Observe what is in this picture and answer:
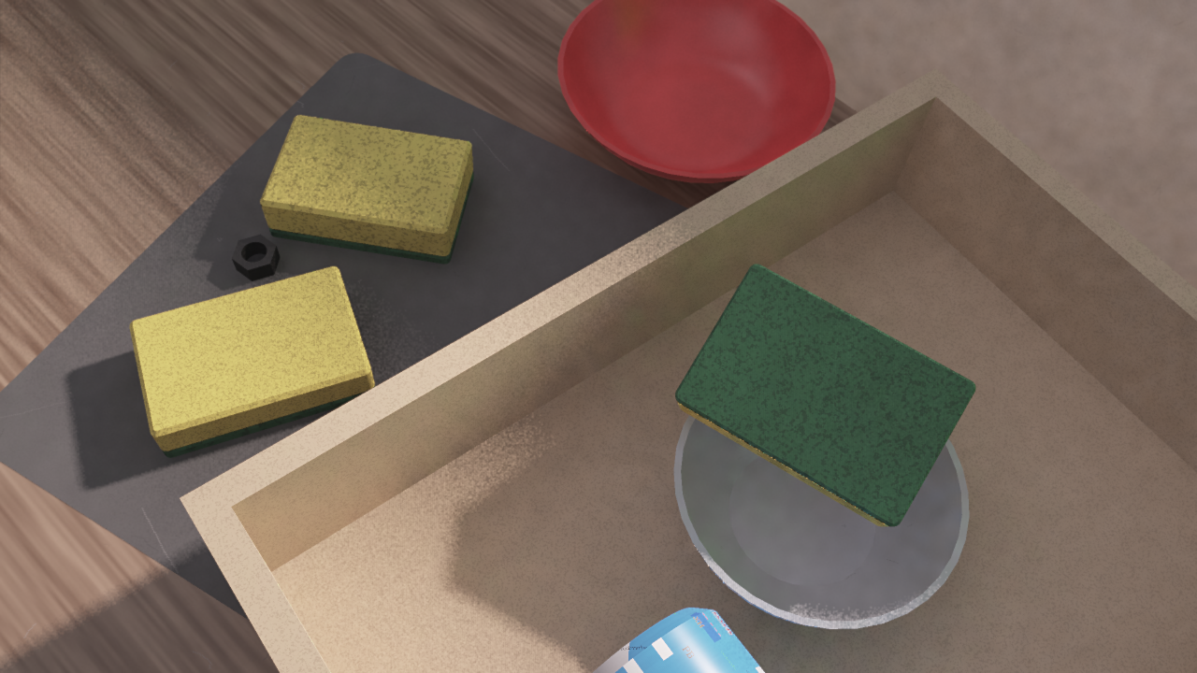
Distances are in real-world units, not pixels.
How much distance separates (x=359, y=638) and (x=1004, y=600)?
277 millimetres

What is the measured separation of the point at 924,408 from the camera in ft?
1.351

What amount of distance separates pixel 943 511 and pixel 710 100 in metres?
0.273

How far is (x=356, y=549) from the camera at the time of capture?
0.461m

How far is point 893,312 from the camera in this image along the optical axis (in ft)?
1.775

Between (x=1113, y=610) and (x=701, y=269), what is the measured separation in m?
0.234

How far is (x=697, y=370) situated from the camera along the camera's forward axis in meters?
0.425

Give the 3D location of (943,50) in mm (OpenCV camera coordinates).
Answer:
(290, -241, 900)

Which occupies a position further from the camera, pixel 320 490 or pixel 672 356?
pixel 672 356

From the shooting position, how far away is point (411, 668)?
0.436 metres

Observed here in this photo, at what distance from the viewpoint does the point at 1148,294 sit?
1.558 feet

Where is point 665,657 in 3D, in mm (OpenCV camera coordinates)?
(23, 110, 367)

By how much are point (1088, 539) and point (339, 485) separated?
33.1cm

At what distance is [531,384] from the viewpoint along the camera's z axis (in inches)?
18.77

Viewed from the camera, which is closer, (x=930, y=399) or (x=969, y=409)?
(x=930, y=399)

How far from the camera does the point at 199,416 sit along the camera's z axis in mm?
466

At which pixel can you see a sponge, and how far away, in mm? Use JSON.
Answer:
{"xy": [824, 396], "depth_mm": 417}

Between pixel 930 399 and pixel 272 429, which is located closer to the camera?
pixel 930 399
